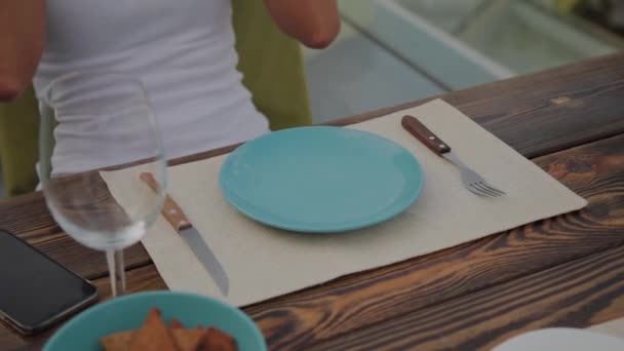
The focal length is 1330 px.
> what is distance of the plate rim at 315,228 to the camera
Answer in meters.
1.29 metres.
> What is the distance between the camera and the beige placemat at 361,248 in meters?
1.28 metres.
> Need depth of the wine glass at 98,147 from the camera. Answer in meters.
1.16 metres.
